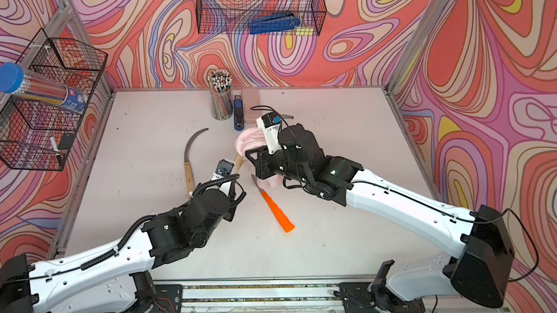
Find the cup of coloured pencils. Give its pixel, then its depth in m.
(221, 101), 1.051 m
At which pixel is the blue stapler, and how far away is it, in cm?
(238, 103), 114.0 cm
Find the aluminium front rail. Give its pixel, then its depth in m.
(173, 300), 0.743 m
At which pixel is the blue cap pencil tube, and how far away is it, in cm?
(63, 94), 74.2 cm
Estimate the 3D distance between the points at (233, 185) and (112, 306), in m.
0.345
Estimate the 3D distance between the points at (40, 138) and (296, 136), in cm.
64.6
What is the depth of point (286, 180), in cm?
67.3
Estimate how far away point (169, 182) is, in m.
0.973
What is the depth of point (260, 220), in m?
0.888
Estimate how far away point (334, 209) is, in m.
0.901
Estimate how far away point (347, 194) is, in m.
0.534
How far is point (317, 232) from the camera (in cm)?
87.0
